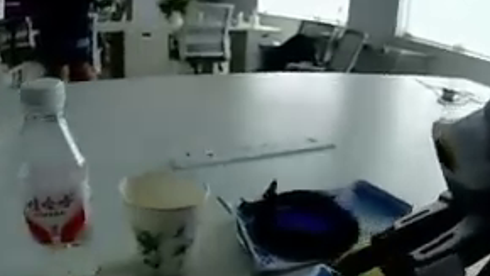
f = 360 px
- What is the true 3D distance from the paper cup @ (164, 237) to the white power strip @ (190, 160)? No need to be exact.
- 260mm
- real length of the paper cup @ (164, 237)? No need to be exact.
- 83mm
